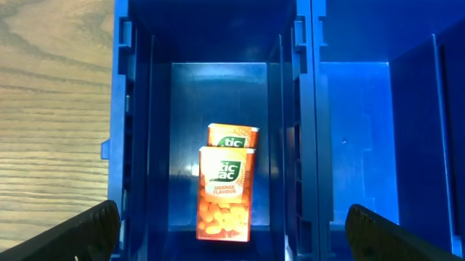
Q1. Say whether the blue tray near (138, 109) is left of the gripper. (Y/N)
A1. Y.

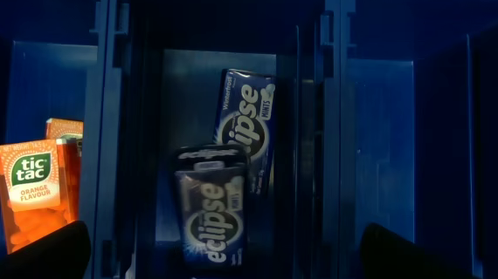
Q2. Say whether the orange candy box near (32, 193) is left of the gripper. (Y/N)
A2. Y.

